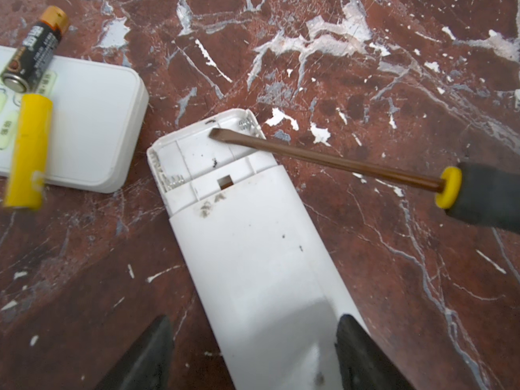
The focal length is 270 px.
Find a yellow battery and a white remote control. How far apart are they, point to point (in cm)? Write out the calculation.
Yellow battery: pixel (26, 149), depth ≈ 10.1 cm
White remote control: pixel (258, 251), depth ≈ 10.5 cm
Gap across the image ≈ 9.6 cm
Depth gap = 10.5 − 10.1 = 0.4 cm
Straight-line distance = √(gap across the image² + depth gap²) = √(9.6² + 0.4²) = 9.6 cm
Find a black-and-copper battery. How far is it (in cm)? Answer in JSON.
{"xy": [35, 51], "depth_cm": 11.1}
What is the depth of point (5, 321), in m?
0.11
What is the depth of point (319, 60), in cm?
15.2
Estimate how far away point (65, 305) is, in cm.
11.1
